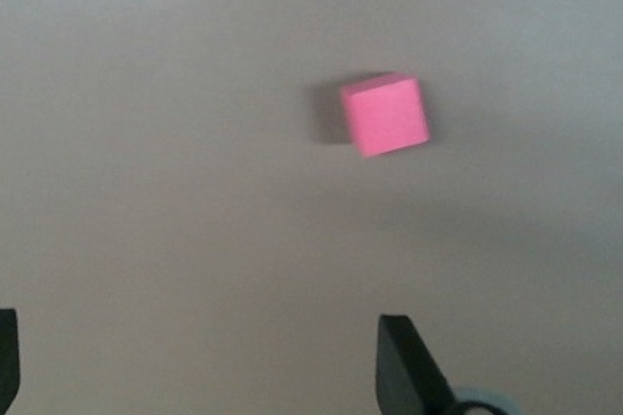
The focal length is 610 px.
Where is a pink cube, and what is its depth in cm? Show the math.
Pixel: (384, 111)
Opposite edges: (347, 123), (422, 104)
Size in pixels = √((422 − 347)² + (123 − 104)²) = 77 px
True size ≈ 6.8 cm
Depth = focal length × true size ÷ size in pixels = 610 × 6.8 ÷ 77 = 53.9 cm
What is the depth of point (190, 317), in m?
0.64
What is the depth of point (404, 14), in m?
0.59
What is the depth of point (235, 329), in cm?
64.5
